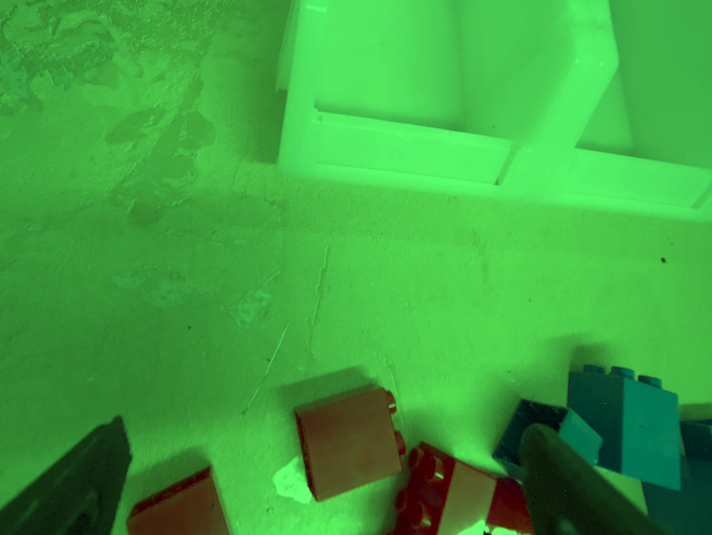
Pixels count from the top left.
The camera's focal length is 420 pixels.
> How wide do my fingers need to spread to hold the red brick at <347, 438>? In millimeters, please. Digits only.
40
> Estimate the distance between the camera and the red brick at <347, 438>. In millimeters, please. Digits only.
172
